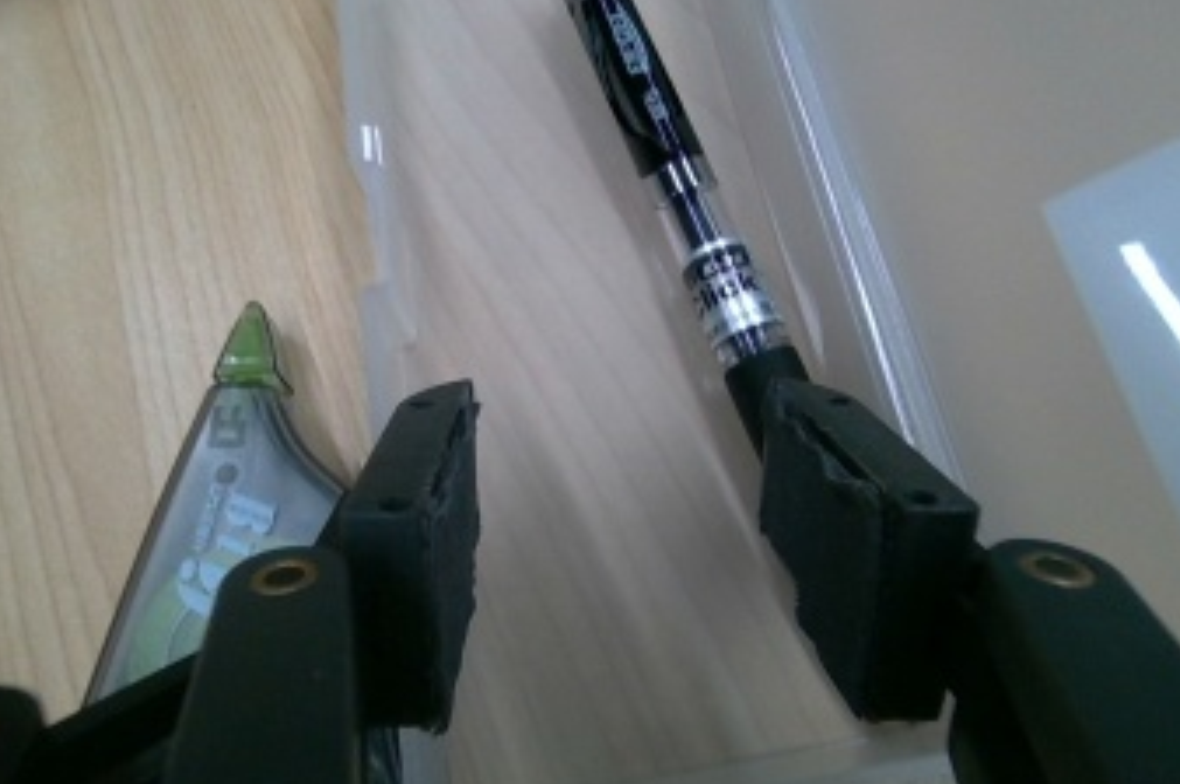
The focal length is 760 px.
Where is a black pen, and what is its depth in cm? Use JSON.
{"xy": [744, 330], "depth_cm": 9.9}
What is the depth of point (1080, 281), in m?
0.13
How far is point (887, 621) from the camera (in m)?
0.07
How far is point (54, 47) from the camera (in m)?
0.15
